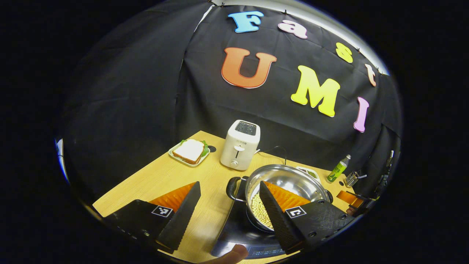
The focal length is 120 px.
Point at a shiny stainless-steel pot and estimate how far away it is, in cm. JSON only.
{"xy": [293, 179], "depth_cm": 30.7}
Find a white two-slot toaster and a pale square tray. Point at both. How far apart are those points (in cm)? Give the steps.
White two-slot toaster: pixel (240, 145), depth: about 39.1 cm
Pale square tray: pixel (191, 164), depth: about 39.0 cm
Difference across the image: about 19.4 cm
Depth difference = 39.1 - 39.0 = 0.1 cm
Total distance = sqrt(difference across the image^2 + depth difference^2) = sqrt(19.4^2 + 0.1^2) = 19.4 cm
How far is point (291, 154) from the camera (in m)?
0.708
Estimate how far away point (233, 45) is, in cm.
53.0
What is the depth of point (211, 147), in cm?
54.7
